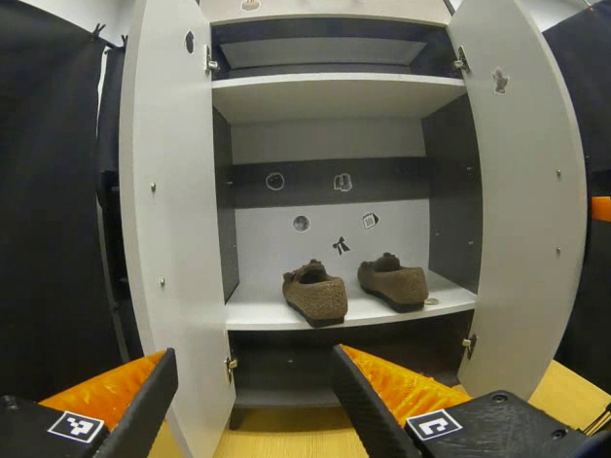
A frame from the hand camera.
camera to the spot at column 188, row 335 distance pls Approximately 31.7 cm
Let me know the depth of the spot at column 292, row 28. Approximately 47.3 cm
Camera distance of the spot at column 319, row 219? Approximately 74.2 cm
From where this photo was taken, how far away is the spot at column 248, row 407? Approximately 47.1 cm
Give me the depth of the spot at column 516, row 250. Approximately 38.0 cm
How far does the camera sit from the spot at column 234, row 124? Approximately 69.9 cm
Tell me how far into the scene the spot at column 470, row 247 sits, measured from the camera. Approximately 54.1 cm
